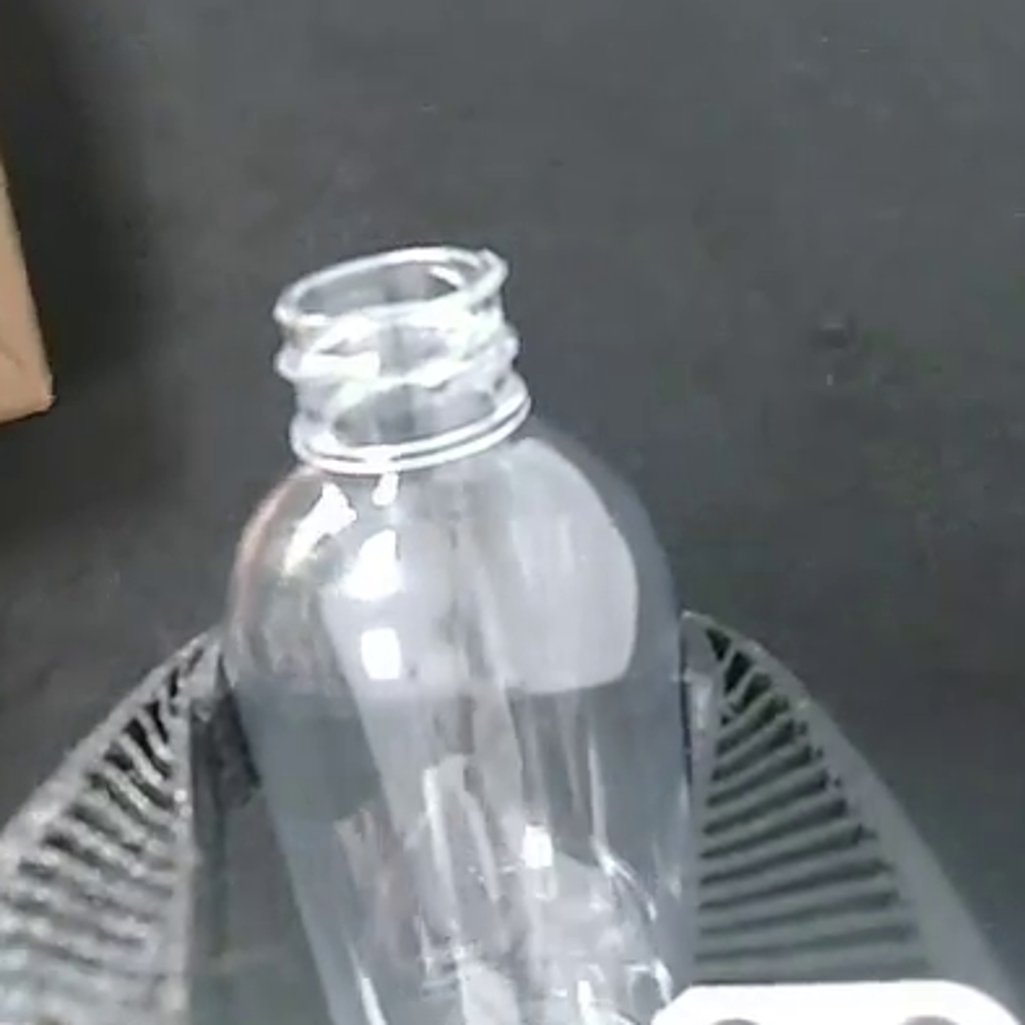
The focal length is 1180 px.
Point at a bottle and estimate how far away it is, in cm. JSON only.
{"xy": [451, 630], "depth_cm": 11.0}
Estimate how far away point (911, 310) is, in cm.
24.2
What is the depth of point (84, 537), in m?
0.239
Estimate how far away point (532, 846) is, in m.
0.114
